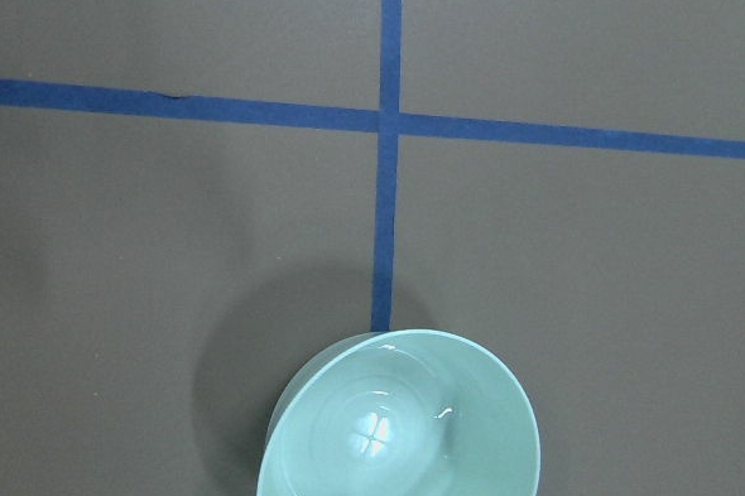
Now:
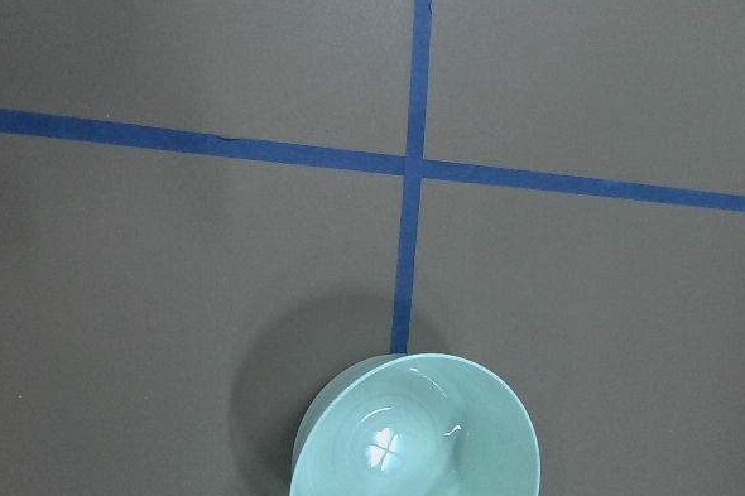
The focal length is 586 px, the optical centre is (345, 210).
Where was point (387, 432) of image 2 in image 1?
[370, 417]
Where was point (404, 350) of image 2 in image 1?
[386, 327]
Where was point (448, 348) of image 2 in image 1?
[435, 324]
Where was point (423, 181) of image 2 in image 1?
[400, 137]
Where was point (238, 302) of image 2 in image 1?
[195, 282]
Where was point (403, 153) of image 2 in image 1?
[376, 106]
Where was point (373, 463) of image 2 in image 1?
[356, 453]
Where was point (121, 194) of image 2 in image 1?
[52, 165]
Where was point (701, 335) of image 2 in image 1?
[713, 296]
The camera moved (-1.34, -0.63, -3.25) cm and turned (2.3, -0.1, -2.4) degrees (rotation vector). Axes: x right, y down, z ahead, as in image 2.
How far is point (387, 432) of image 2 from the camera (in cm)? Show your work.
In image 1: (370, 417)
Lens distortion: small
With the camera's turn undone = (370, 417) rotated by (-2.3, 0.1, 2.4) degrees = (362, 445)
Parallax in x = 362 - 387 = -25 px
Pixels from centre = 362 - 345 = 17 px
Depth = (focal length * move right - pixels from centre * move ahead) / parallax = (586 * (-1.34) - 17 * (-3.25)) / (-25) = (-785.24 - (-55.25)) / (-25) = -729.99 / (-25) = 29.2 cm
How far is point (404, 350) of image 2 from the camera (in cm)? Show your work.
In image 1: (386, 327)
Lens distortion: small
With the camera's turn undone = (386, 327) rotated by (-2.3, 0.1, 2.4) degrees = (382, 353)
Parallax in x = 382 - 404 = -22 px
Pixels from centre = 382 - 345 = 37 px
Depth = (focal length * move right - pixels from centre * move ahead) / parallax = (586 * (-1.34) - 37 * (-3.25)) / (-22) = (-785.24 - (-120.25)) / (-22) = -664.99 / (-22) = 30.2 cm
